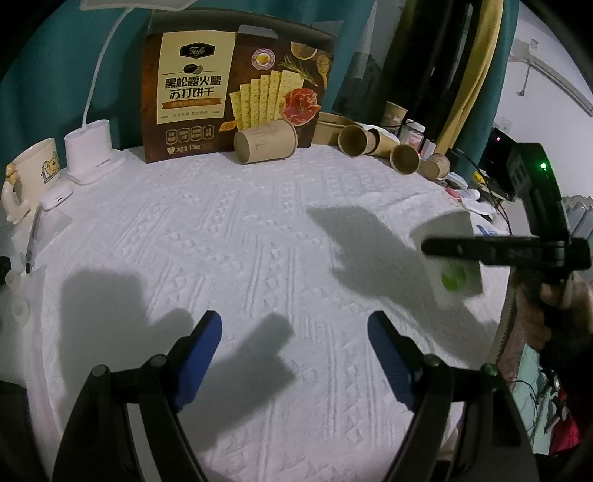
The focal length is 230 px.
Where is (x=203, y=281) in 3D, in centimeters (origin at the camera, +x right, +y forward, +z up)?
(-7.5, 17.8, -2.4)

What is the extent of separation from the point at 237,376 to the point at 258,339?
33mm

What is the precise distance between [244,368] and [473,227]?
52.3 cm

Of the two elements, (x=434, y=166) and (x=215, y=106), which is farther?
(x=434, y=166)

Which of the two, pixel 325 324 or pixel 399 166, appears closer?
pixel 325 324

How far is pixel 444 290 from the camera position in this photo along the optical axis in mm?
177

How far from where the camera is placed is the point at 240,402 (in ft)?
0.398

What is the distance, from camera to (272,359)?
148 mm

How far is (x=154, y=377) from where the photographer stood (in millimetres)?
61

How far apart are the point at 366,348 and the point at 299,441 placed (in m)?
0.091

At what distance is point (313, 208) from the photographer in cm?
28.6

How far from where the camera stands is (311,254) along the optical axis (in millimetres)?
229

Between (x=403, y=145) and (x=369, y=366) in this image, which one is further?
(x=403, y=145)

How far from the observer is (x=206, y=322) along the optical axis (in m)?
0.101

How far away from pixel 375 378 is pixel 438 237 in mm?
129

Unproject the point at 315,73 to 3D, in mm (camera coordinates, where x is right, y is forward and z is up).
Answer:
(41, 322, 329)

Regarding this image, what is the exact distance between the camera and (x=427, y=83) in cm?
76.9

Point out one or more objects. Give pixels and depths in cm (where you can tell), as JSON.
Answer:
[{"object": "brown paper cup", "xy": [264, 141], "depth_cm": 31.4}, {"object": "brown cracker box", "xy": [237, 89], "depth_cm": 28.4}, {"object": "mug", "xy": [31, 174]}, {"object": "white tablecloth", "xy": [240, 241], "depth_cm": 22.0}]
